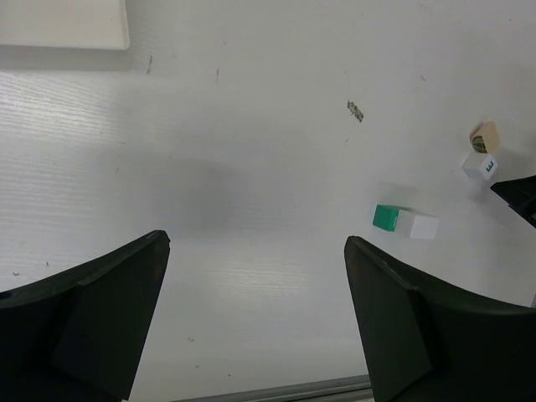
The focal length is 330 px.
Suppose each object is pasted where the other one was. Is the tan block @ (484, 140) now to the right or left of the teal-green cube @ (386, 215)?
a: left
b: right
a
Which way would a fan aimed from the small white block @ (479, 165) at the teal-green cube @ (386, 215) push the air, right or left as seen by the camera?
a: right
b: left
b
